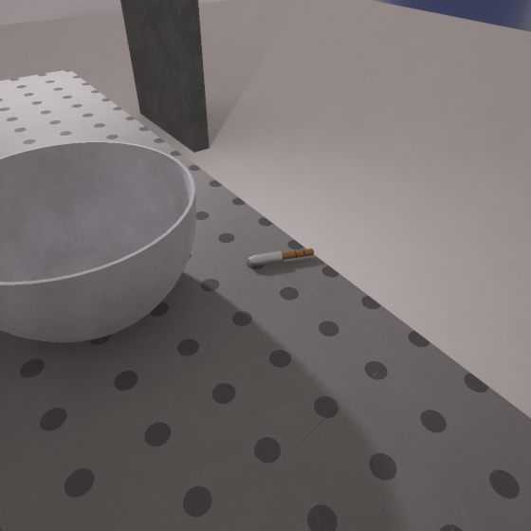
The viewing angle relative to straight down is 50 deg.
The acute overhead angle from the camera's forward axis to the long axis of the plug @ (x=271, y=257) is 75 deg.
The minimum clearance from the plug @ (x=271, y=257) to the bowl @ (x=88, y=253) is 2.2 in.
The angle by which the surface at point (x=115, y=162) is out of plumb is 5 deg.
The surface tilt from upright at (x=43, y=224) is 29 deg.
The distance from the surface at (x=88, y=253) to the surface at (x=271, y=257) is 6.4 in.
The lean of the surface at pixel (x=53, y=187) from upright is 12 deg.
